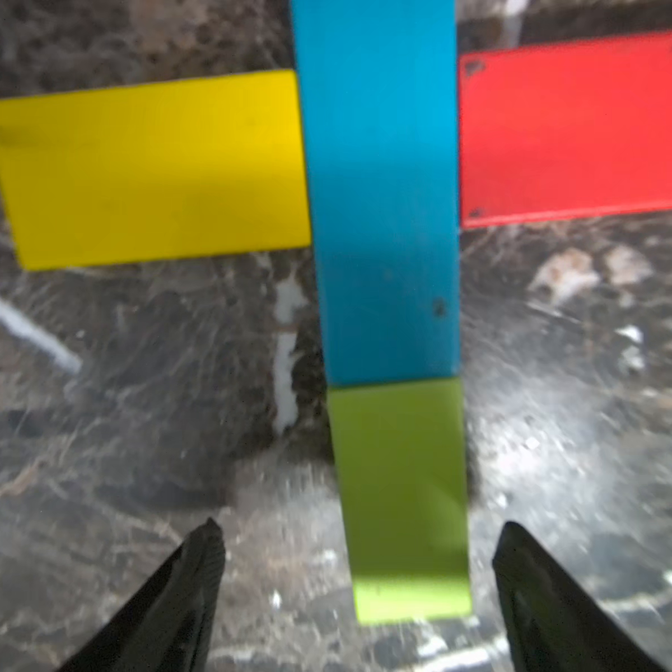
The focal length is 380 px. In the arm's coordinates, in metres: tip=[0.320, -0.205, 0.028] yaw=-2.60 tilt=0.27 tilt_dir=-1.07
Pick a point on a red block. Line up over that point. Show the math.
Red block: pixel (621, 123)
Where the gripper would land: (352, 539)
Offset right in the image: about 0.051 m
Offset up in the image: about 0.089 m
Image right, in the arm's axes = (cos(yaw), sin(yaw)) = (cos(-2.60), sin(-2.60)) = (-0.857, -0.516)
Image up, in the arm's axes = (-sin(yaw), cos(yaw)) = (0.516, -0.857)
Move = offset right * image right + offset up * image up = 0.051 * (-0.857, -0.516) + 0.089 * (0.516, -0.857) = (0.002, -0.103) m
Goal = tip + move = (0.320, -0.205) + (0.002, -0.103) = (0.322, -0.308) m
Length of the move = sqrt(0.002^2 + (-0.103)^2) = 0.103 m
Lined up already (within 0.02 m)? 0.103 >= 0.02, so no
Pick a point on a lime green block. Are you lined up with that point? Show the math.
Lime green block: pixel (399, 494)
Where the gripper would land: (352, 539)
Offset right in the image: about 0.011 m
Offset up in the image: about 0.014 m
Image right, in the arm's axes = (cos(yaw), sin(yaw)) = (cos(-2.60), sin(-2.60)) = (-0.857, -0.516)
Image up, in the arm's axes = (-sin(yaw), cos(yaw)) = (0.516, -0.857)
Move = offset right * image right + offset up * image up = 0.011 * (-0.857, -0.516) + 0.014 * (0.516, -0.857) = (-0.002, -0.018) m
Goal = tip + move = (0.320, -0.205) + (-0.002, -0.018) = (0.318, -0.223) m
Length of the move = sqrt((-0.002)^2 + (-0.018)^2) = 0.018 m
Lined up (within 0.02 m)? 0.018 < 0.02, so yes
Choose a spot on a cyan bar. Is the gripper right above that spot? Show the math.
Cyan bar: pixel (377, 192)
Where the gripper would land: (352, 539)
Offset right in the image: about 0.006 m
Offset up in the image: about 0.077 m
Image right, in the arm's axes = (cos(yaw), sin(yaw)) = (cos(-2.60), sin(-2.60)) = (-0.857, -0.516)
Image up, in the arm's axes = (-sin(yaw), cos(yaw)) = (0.516, -0.857)
Move = offset right * image right + offset up * image up = 0.006 * (-0.857, -0.516) + 0.077 * (0.516, -0.857) = (0.035, -0.069) m
Goal = tip + move = (0.320, -0.205) + (0.035, -0.069) = (0.355, -0.274) m
Length of the move = sqrt(0.035^2 + (-0.069)^2) = 0.077 m
Lined up (within 0.02 m)? 0.077 >= 0.02, so no
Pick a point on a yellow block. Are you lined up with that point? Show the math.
Yellow block: pixel (149, 168)
Where the gripper would land: (352, 539)
Offset right in the image: about -0.039 m
Offset up in the image: about 0.082 m
Image right, in the arm's axes = (cos(yaw), sin(yaw)) = (cos(-2.60), sin(-2.60)) = (-0.857, -0.516)
Image up, in the arm's axes = (-sin(yaw), cos(yaw)) = (0.516, -0.857)
Move = offset right * image right + offset up * image up = -0.039 * (-0.857, -0.516) + 0.082 * (0.516, -0.857) = (0.076, -0.050) m
Goal = tip + move = (0.320, -0.205) + (0.076, -0.050) = (0.396, -0.255) m
Length of the move = sqrt(0.076^2 + (-0.050)^2) = 0.091 m
Lined up (within 0.02 m)? 0.091 >= 0.02, so no
